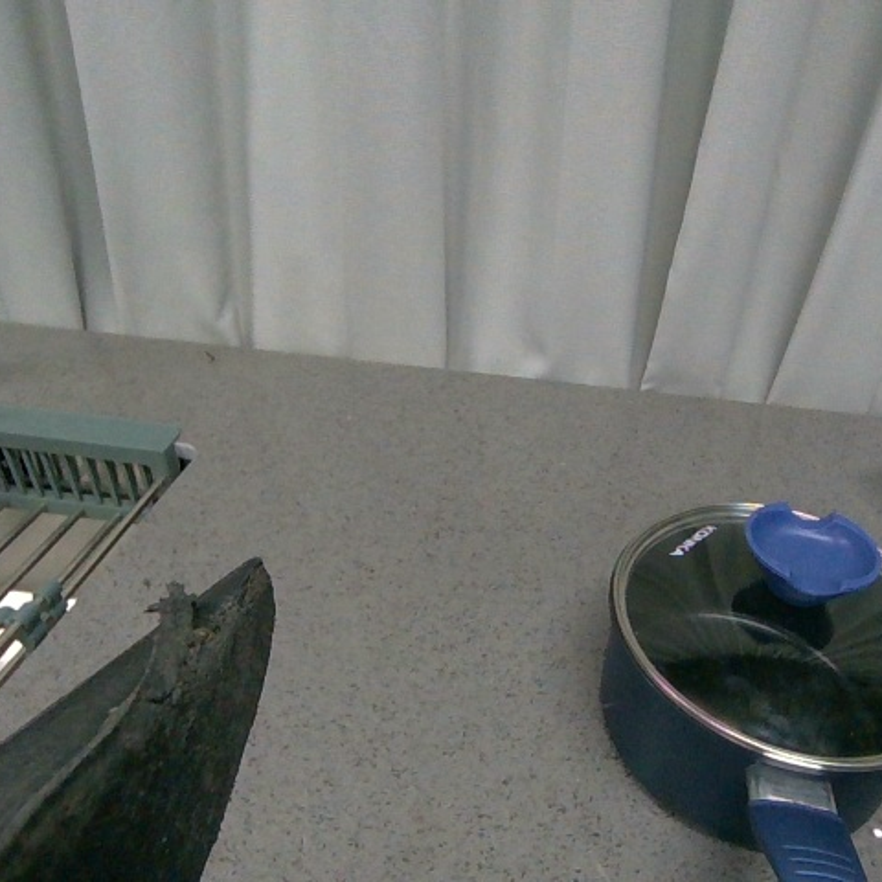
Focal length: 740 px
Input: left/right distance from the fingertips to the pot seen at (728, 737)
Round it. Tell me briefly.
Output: 3 inches right or so.
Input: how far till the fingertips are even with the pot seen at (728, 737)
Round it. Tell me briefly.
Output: Still 5 inches.
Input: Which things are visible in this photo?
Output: The photo shows a dark blue pot with a glass lid, a green rack with metal rods, a dark gripper finger, a grey speckled countertop and a pale curtain.
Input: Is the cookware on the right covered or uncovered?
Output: It is covered with a glass lid.
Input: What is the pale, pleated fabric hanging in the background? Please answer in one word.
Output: Curtain
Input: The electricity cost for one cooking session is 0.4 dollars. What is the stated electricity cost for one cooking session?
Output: 0.4 dollars
